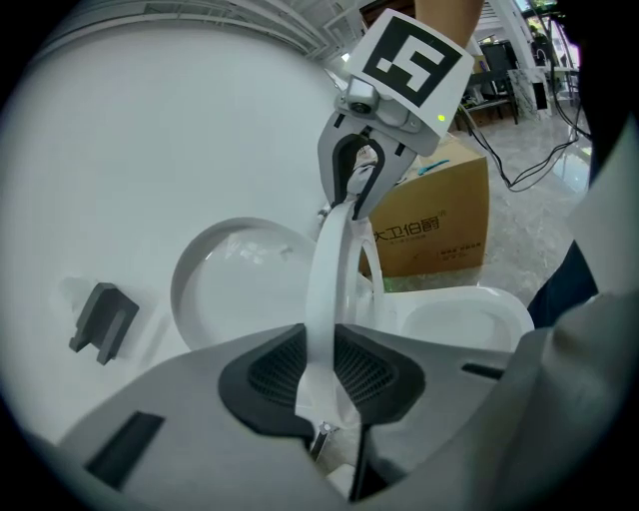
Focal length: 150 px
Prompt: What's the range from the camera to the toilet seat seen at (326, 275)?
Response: Close to 115 mm.

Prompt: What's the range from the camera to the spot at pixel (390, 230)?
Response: Close to 685 mm.

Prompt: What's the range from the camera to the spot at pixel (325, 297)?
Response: Close to 109 mm.

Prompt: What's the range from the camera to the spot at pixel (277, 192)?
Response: Close to 635 mm.

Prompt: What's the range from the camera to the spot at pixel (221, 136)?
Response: Close to 463 mm.

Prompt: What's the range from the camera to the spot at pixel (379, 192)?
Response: Close to 147 mm.

